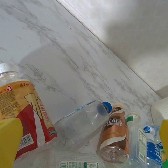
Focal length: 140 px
how far ahead along the gripper direction is the orange-labelled bottle at (20,105)
Use metres. A rough figure will do. 0.06 m.
Is the orange-labelled bottle at (20,105) on the left or right of the gripper as seen in the photo? left
